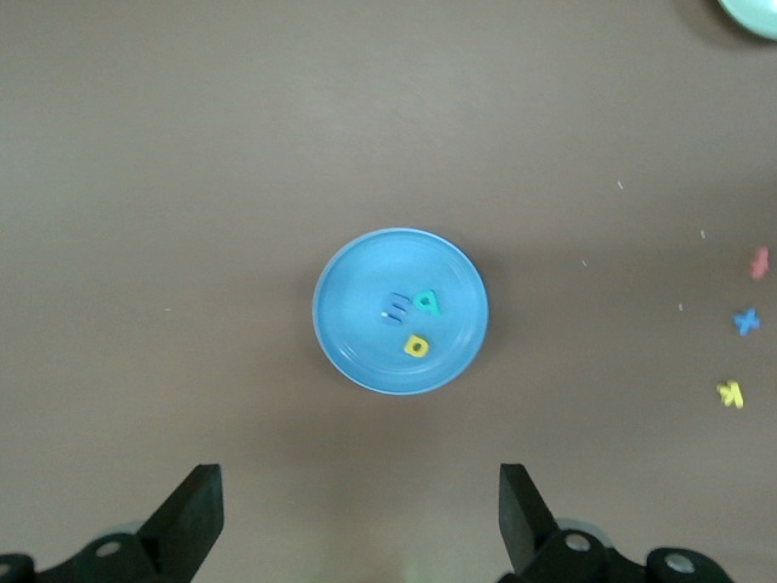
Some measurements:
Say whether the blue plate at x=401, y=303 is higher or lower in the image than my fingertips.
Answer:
Higher
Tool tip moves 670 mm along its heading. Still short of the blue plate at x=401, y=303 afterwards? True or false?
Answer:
False
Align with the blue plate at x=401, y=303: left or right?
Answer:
Right
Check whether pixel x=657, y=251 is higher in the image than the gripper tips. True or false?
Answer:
True
